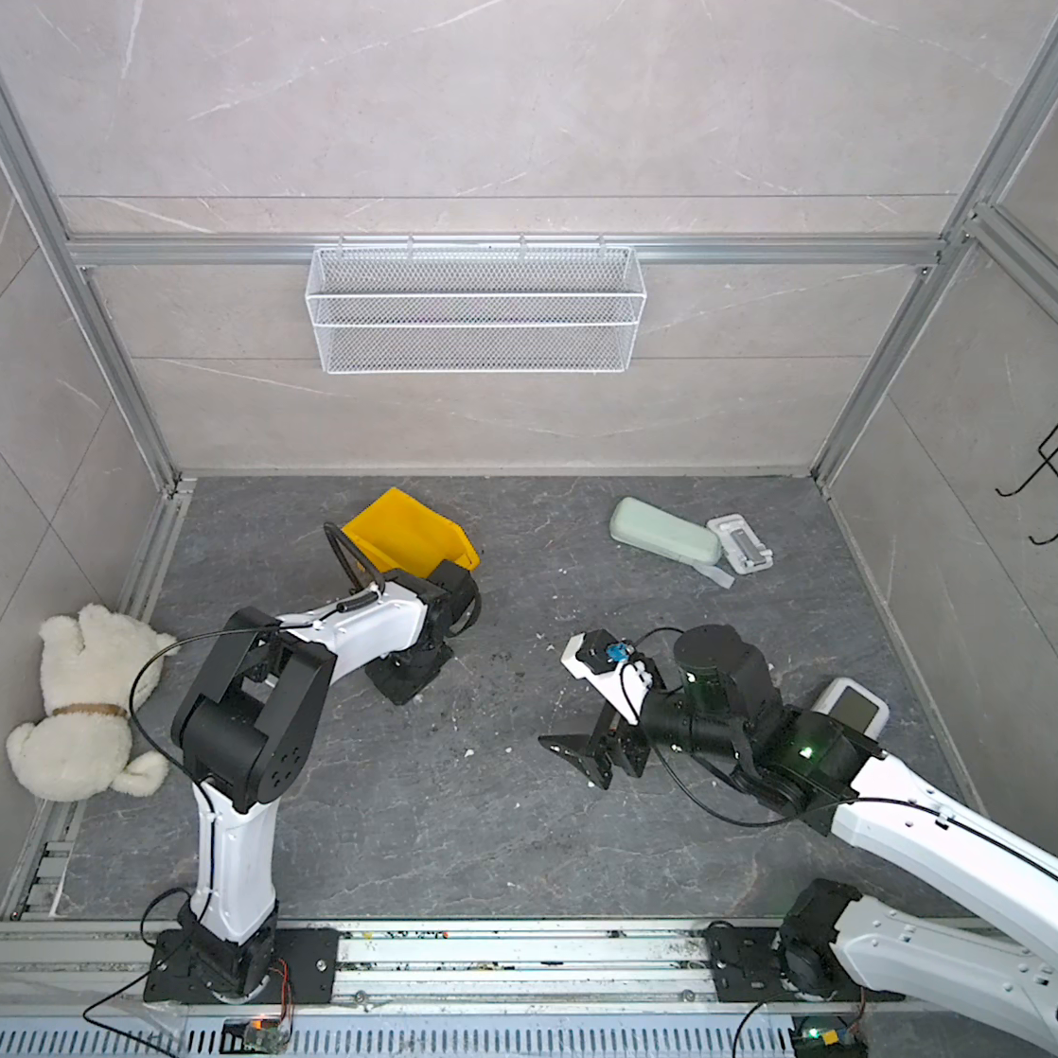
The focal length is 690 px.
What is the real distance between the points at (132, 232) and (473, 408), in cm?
55.3
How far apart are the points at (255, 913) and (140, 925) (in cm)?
20.9
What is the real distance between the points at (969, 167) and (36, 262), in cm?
120.7
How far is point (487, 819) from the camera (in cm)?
85.3
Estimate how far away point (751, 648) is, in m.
0.565
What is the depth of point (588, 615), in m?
1.049
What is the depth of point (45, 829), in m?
0.896
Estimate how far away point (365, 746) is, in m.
0.916
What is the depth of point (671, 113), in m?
0.823
